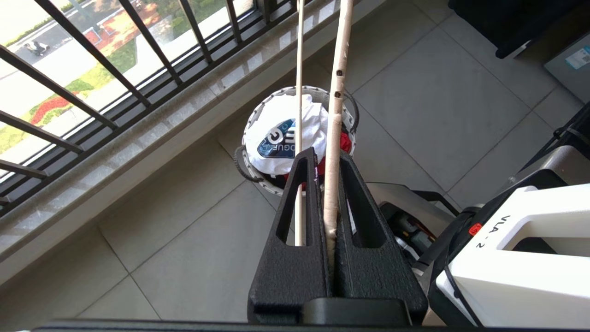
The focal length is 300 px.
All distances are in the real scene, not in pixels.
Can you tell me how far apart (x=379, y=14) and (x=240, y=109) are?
2.787 feet

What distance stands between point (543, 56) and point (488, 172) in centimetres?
67.9

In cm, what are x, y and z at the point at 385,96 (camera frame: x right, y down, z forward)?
(41.6, -33.6, 138.9)

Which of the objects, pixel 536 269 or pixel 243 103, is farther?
pixel 243 103

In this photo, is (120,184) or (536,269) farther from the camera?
(120,184)

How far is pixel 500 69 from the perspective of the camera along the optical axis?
4.709 ft

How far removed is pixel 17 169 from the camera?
831 mm

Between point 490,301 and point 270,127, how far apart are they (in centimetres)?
67.9

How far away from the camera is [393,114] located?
1.368m

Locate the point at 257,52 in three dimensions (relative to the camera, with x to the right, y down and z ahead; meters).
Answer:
(-0.139, -0.432, 1.115)

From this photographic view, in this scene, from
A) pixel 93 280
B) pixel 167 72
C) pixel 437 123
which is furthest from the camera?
pixel 437 123

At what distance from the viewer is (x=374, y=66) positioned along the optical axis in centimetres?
142.3

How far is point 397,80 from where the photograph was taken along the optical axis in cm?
141.1

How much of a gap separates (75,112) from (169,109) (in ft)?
0.897

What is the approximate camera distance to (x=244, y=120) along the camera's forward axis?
4.406 feet

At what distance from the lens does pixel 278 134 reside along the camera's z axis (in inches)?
35.06

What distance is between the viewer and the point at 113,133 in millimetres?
970

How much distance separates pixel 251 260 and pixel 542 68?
1.624 meters

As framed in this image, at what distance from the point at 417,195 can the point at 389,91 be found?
0.571m

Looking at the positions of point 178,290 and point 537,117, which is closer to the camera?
point 178,290

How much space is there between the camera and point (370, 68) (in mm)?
1421

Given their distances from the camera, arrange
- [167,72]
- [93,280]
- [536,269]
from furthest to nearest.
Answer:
[93,280] → [167,72] → [536,269]

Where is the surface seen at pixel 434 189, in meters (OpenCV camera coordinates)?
(0.600, 0.087, 1.293)
